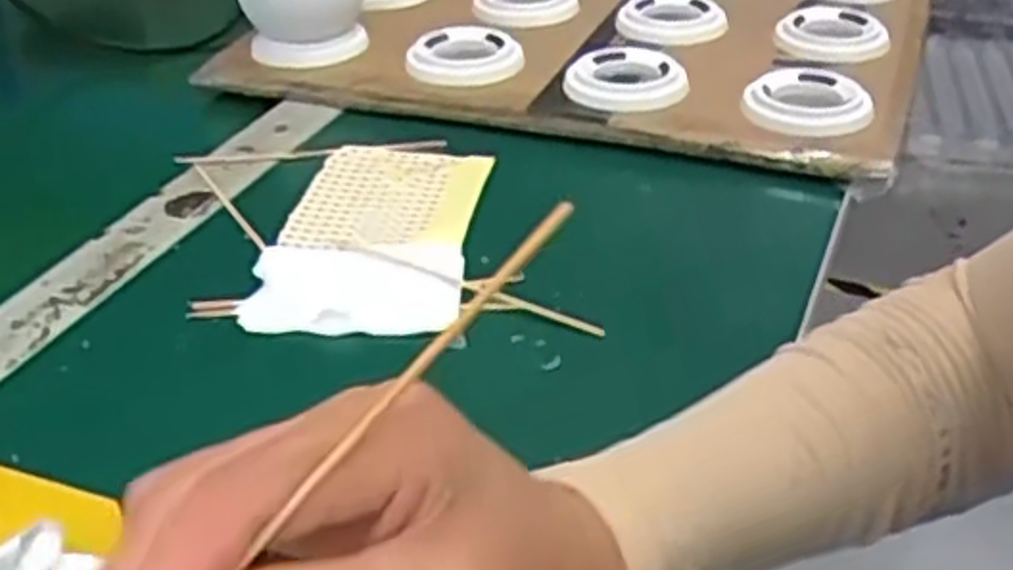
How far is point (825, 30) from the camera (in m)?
0.730
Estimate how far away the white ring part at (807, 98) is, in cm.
64.6
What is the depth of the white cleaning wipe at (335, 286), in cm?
51.2
